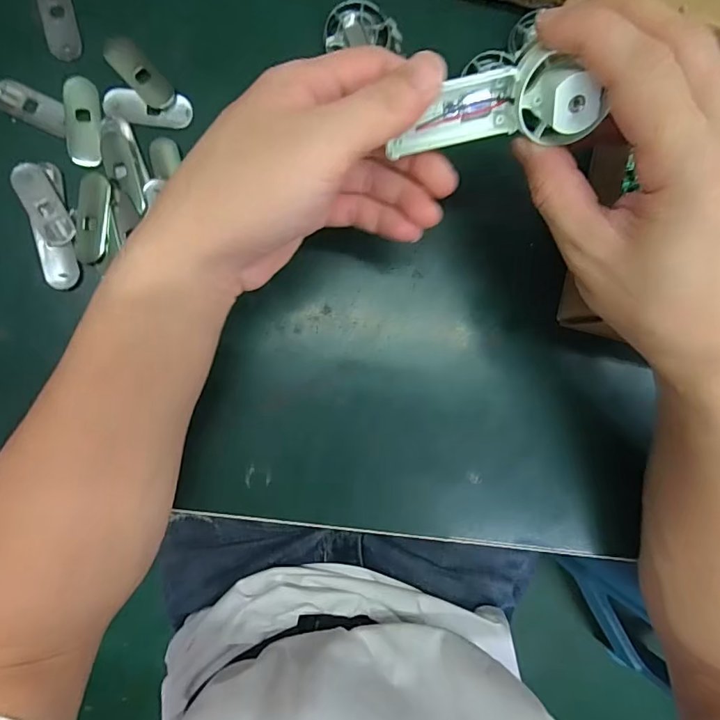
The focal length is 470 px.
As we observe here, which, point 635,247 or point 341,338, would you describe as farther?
point 341,338

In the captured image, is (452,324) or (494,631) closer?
(452,324)

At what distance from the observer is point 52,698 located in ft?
0.690

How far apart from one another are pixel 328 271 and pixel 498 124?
125 millimetres

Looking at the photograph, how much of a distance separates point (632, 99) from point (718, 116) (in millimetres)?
30

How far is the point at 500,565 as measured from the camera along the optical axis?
0.453m

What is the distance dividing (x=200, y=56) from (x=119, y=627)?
52.1 centimetres

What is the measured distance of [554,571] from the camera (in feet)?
1.716

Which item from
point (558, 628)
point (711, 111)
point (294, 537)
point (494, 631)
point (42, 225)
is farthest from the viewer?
point (558, 628)

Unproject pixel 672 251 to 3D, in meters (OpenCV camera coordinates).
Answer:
(0.112, -0.039, 0.167)

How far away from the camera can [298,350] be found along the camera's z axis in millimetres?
280

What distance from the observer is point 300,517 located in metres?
0.277

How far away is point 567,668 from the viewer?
19.49 inches

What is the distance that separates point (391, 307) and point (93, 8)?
0.246m

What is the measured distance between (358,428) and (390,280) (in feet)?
0.304

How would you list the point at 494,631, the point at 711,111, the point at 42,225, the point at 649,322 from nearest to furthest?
the point at 711,111, the point at 649,322, the point at 42,225, the point at 494,631

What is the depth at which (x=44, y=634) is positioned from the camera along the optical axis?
0.209 m

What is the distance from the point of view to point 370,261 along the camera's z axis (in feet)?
0.944

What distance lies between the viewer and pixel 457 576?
0.432 metres

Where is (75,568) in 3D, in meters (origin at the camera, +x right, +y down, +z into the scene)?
(-0.127, 0.093, 0.208)

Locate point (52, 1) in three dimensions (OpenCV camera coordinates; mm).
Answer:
(-179, -208, 271)

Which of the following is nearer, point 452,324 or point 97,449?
point 97,449

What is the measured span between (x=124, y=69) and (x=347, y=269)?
6.79 inches
